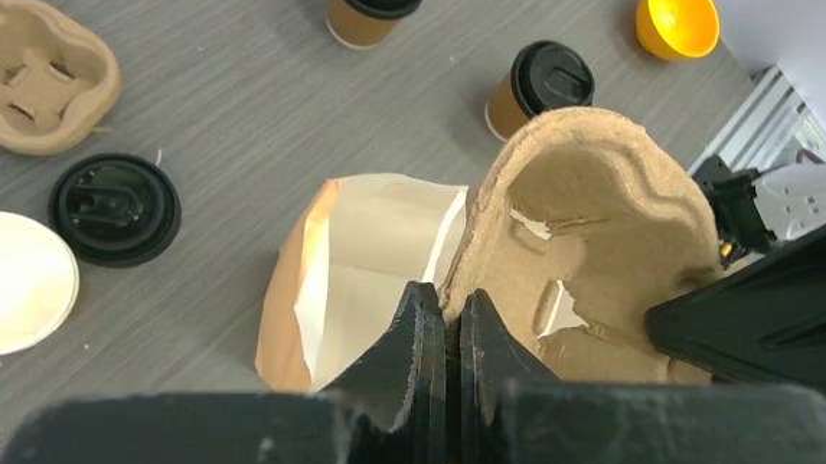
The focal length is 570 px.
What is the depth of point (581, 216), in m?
0.178
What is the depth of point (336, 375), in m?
0.253
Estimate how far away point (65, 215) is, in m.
0.412
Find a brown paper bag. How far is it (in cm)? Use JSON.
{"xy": [376, 232], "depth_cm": 27.0}
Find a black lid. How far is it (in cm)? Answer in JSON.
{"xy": [113, 205], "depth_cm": 43.0}
